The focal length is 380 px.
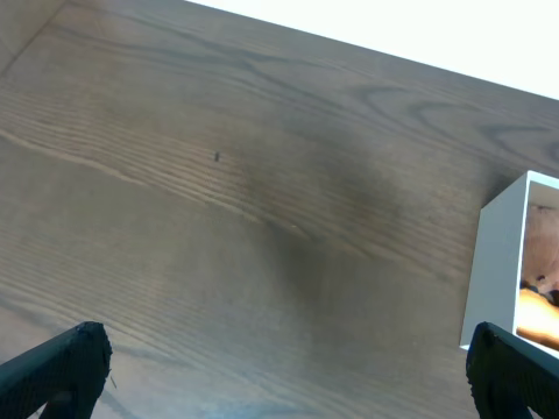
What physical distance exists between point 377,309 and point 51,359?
0.41 meters

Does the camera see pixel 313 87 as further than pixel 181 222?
Yes

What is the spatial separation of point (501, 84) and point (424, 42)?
14.2 cm

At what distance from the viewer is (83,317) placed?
425mm

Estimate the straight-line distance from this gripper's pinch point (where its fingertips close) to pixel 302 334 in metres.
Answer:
0.35

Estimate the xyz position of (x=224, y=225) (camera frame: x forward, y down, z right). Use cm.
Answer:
(47.6, 2.0, -6.9)

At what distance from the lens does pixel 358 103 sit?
0.57m

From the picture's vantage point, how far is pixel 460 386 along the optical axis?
40.6cm

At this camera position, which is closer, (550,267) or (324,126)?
(550,267)

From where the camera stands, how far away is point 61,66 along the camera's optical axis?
1.900 feet

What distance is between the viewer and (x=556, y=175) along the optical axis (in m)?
0.52

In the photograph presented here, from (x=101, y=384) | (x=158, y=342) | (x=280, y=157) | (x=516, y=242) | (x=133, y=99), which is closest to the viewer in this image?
(x=101, y=384)

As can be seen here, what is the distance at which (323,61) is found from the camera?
599 millimetres

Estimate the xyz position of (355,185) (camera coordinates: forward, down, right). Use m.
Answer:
(0.506, -0.032, 0.102)

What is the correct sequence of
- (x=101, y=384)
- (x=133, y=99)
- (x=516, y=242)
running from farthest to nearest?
(x=133, y=99)
(x=516, y=242)
(x=101, y=384)

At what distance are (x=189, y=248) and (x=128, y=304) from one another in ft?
0.30

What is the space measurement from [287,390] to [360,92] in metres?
0.43

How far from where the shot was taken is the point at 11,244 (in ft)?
1.50

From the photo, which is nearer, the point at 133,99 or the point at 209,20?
the point at 133,99

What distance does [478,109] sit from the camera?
0.57m

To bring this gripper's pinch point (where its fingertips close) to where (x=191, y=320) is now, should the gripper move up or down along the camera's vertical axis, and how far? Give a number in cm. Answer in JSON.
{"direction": "down", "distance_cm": 9.2}

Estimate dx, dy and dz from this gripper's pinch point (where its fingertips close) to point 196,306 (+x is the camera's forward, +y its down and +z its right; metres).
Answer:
(0.338, 0.078, -0.095)

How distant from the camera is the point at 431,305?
0.44 meters

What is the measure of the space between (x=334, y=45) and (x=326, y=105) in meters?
0.12

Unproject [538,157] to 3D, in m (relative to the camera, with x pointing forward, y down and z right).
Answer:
(0.535, -0.074, 0.372)

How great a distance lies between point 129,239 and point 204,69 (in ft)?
0.95

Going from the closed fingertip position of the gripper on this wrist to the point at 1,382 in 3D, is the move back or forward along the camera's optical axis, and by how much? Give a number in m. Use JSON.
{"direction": "back", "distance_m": 0.030}
